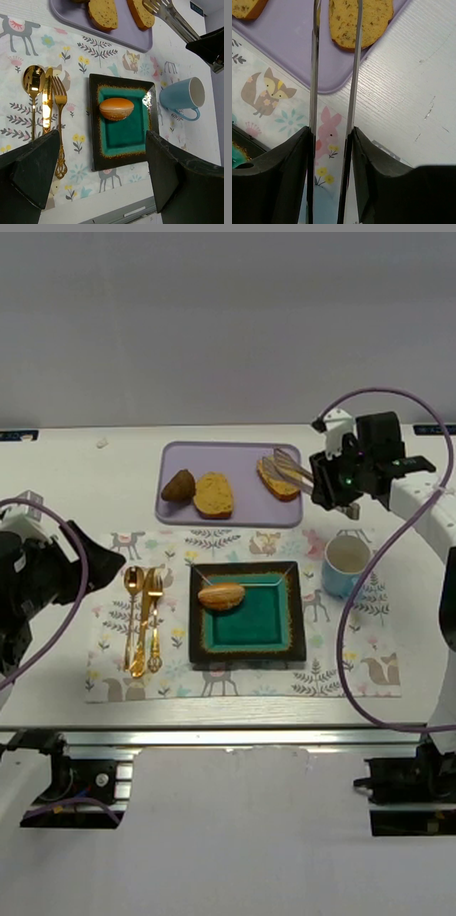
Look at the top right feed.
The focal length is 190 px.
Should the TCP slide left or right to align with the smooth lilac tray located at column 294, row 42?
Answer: left
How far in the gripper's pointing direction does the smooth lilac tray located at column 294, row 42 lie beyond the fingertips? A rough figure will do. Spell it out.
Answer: fifteen centimetres
